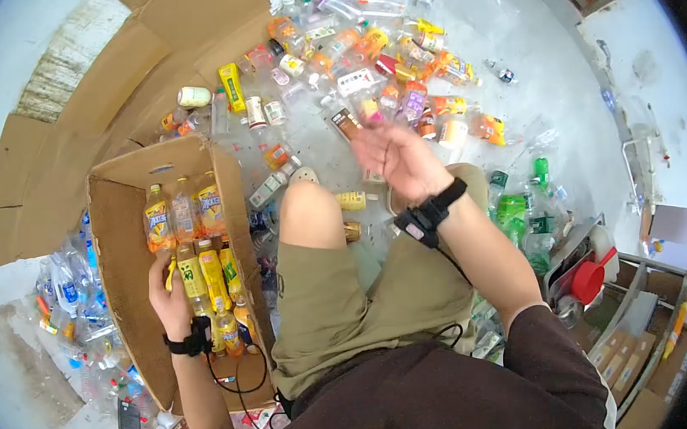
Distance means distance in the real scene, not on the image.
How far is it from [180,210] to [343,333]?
0.54 meters

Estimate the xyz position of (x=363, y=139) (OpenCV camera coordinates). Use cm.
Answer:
(2.9, -10.6, 35.5)

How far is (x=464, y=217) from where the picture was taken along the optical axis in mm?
293

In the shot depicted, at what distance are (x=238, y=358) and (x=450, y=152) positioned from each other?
0.94 metres

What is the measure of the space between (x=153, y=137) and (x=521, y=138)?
55.39 inches

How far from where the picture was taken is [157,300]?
1.009 ft

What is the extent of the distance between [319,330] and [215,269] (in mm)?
427

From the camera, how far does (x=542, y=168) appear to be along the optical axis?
32.71 inches

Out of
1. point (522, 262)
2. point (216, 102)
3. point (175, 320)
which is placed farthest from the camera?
point (216, 102)

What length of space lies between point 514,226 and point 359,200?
1.842 feet

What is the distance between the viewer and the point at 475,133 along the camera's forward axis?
0.80m

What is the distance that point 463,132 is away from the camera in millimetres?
755

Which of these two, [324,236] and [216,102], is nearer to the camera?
[324,236]

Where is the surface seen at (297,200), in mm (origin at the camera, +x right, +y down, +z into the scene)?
(-69, -21, 379)

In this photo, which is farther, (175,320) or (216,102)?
(216,102)

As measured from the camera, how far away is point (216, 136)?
29.57 inches

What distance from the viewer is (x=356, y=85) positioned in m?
0.75

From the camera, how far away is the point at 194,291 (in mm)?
620

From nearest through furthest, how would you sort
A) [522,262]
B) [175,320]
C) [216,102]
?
[522,262] → [175,320] → [216,102]

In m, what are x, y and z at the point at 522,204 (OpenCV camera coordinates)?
(0.698, -0.039, 0.829)

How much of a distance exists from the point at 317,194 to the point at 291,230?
66mm

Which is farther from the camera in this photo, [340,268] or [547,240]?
[547,240]

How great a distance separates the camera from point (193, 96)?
0.66 meters
